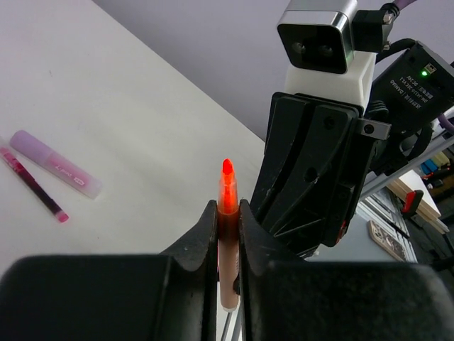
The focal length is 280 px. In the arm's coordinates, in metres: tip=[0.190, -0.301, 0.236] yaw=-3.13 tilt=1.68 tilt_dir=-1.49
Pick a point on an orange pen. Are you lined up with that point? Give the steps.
Orange pen: at (228, 204)
Where the gripper would land if it went straight down: (104, 327)
Error right in the image ≈ -0.009 m, after correcting for the viewing angle (in raw pixels, the point is right of the landing spot)
Error up in the image ≈ -0.011 m, after correcting for the viewing angle (in raw pixels, the point is above the landing spot)
Image right, in the arm's axes = (cos(yaw), sin(yaw)) = (cos(-3.13), sin(-3.13)) = (-1.000, -0.012)
Image up, in the arm's axes = (-sin(yaw), cos(yaw)) = (0.012, -1.000)
Move = error right * image right + error up * image up = -0.009 * (-1.000, -0.012) + (-0.011) * (0.012, -1.000) = (0.009, 0.011) m
Target = tip + move = (0.190, -0.301) + (0.009, 0.011) = (0.199, -0.290) m
Length of the move = sqrt(0.009^2 + 0.011^2) = 0.014 m
Lined up (within 0.02 m)? 0.014 < 0.02, so yes
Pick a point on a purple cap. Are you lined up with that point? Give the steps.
Purple cap: at (27, 145)
Where the gripper would land if it went straight down: (104, 327)
Error right in the image ≈ -0.154 m
Error up in the image ≈ 0.167 m
Image right, in the arm's axes = (cos(yaw), sin(yaw)) = (cos(-3.13), sin(-3.13)) = (-1.000, -0.012)
Image up, in the arm's axes = (-sin(yaw), cos(yaw)) = (0.012, -1.000)
Move = error right * image right + error up * image up = -0.154 * (-1.000, -0.012) + 0.167 * (0.012, -1.000) = (0.156, -0.165) m
Target = tip + move = (0.190, -0.301) + (0.156, -0.165) = (0.346, -0.466) m
Length of the move = sqrt(0.156^2 + (-0.165)^2) = 0.227 m
Lined up (within 0.02 m)? 0.227 >= 0.02, so no
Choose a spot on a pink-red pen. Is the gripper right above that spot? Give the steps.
Pink-red pen: at (7, 154)
Where the gripper would land if it went straight down: (104, 327)
Error right in the image ≈ -0.166 m
Error up in the image ≈ 0.152 m
Image right, in the arm's axes = (cos(yaw), sin(yaw)) = (cos(-3.13), sin(-3.13)) = (-1.000, -0.012)
Image up, in the arm's axes = (-sin(yaw), cos(yaw)) = (0.012, -1.000)
Move = error right * image right + error up * image up = -0.166 * (-1.000, -0.012) + 0.152 * (0.012, -1.000) = (0.168, -0.150) m
Target = tip + move = (0.190, -0.301) + (0.168, -0.150) = (0.358, -0.451) m
Length of the move = sqrt(0.168^2 + (-0.150)^2) = 0.225 m
Lined up (within 0.02 m)? 0.225 >= 0.02, so no
